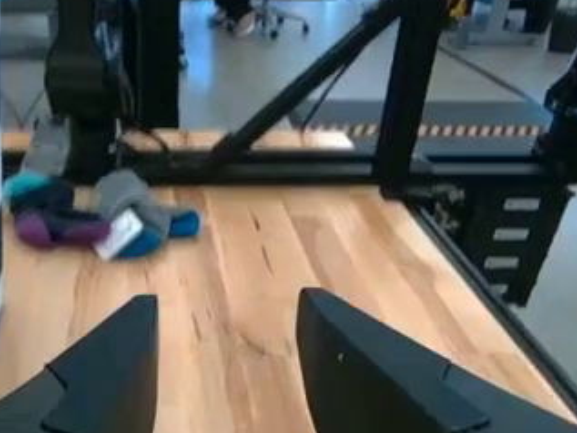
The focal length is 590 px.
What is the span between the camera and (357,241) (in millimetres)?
635

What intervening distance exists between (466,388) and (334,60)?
0.635 metres

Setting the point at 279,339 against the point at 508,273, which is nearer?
the point at 279,339

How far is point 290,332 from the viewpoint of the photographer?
491 millimetres

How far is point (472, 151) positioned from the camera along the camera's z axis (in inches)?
32.56

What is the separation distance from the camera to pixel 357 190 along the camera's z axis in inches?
29.24

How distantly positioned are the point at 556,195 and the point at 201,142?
458mm

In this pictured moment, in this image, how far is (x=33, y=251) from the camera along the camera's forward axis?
53.8 cm

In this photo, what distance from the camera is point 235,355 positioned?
0.457 metres

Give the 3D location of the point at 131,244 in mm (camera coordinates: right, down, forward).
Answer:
(-150, 27, 550)

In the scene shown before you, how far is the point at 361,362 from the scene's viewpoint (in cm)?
8.1

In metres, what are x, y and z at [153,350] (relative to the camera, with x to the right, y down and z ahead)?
(-0.021, 0.021, 0.091)

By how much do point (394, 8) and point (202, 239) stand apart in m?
0.323

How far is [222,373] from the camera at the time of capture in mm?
437

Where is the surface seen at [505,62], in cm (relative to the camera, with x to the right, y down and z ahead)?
(151.8, -110.5, 457.5)

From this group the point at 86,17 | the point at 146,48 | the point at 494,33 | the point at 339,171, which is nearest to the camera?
the point at 86,17

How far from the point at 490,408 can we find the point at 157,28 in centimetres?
105.8

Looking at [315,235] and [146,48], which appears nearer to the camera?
[315,235]

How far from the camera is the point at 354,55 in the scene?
678mm

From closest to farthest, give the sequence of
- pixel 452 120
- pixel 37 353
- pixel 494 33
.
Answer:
pixel 37 353
pixel 452 120
pixel 494 33

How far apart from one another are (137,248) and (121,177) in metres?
0.085

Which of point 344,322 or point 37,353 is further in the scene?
point 37,353

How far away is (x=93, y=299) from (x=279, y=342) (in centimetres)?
16.3
